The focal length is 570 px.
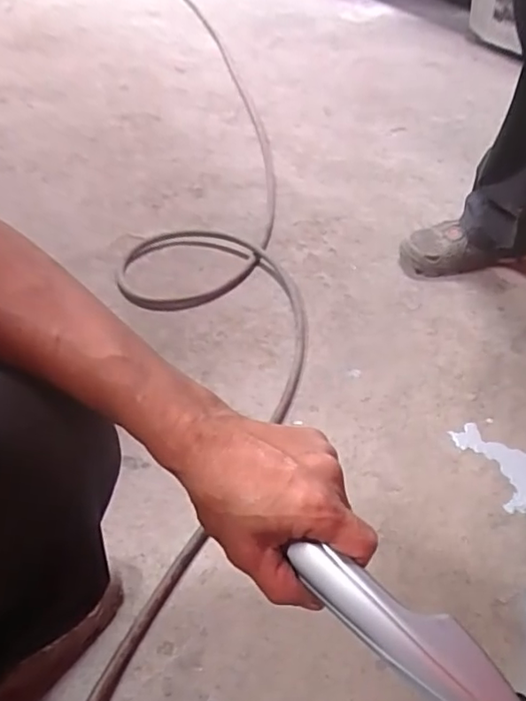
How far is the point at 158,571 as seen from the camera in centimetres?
66.4

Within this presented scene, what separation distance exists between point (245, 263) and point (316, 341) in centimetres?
24.3

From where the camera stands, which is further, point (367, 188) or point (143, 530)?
point (367, 188)

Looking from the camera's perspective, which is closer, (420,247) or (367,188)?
(420,247)

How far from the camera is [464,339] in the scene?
924mm

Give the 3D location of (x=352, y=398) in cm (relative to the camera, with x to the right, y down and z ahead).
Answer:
(13.8, 7.7, 84.6)

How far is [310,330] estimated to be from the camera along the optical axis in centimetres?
97.1

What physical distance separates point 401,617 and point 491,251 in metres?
0.88

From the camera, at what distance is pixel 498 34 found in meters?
1.83

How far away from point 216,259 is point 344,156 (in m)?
0.50

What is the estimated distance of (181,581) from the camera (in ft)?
2.14

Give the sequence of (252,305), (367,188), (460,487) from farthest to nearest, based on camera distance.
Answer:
(367,188), (252,305), (460,487)

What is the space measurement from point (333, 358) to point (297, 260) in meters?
0.27

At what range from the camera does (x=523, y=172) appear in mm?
884

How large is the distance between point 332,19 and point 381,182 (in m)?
1.24

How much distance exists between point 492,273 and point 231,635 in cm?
80.1

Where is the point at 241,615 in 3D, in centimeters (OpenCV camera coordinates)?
(-2.4, 29.8, 60.6)

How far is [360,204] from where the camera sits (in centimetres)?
123.2

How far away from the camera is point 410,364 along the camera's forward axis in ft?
2.93

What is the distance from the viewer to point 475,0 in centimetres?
183.8

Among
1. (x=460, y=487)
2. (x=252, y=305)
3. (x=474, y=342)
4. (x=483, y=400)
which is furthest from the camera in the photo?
(x=252, y=305)

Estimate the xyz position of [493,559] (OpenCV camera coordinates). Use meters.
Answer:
(0.277, 0.251, 0.614)
